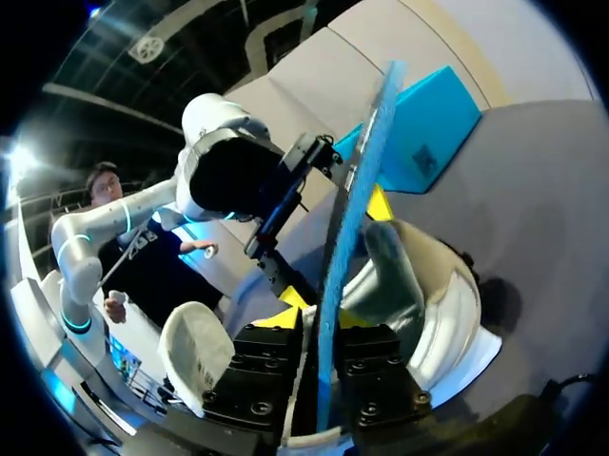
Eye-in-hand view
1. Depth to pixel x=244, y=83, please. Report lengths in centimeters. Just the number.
416.3
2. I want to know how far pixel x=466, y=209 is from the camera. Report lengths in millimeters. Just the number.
197
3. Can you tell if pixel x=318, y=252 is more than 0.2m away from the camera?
yes
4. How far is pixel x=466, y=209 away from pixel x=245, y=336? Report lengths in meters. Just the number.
0.259
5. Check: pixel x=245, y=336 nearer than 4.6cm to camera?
no
